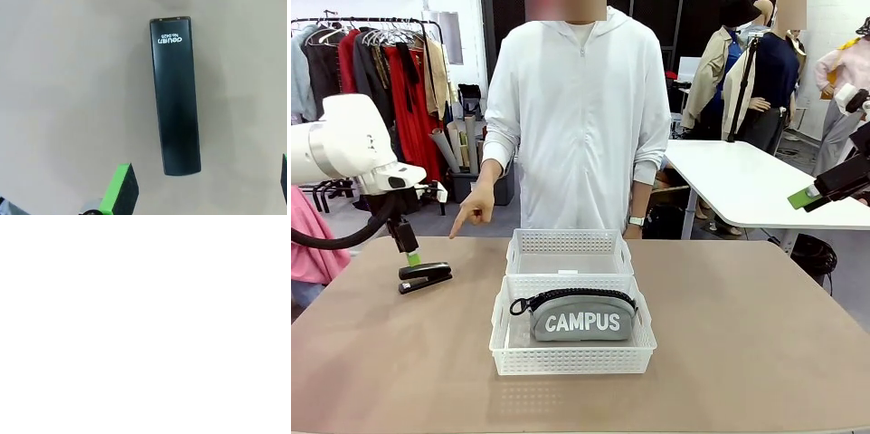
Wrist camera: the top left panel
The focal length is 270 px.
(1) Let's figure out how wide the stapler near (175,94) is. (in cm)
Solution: 2.7
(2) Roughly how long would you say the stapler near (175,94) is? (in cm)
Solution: 11.2
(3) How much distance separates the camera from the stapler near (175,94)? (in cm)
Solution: 18.0
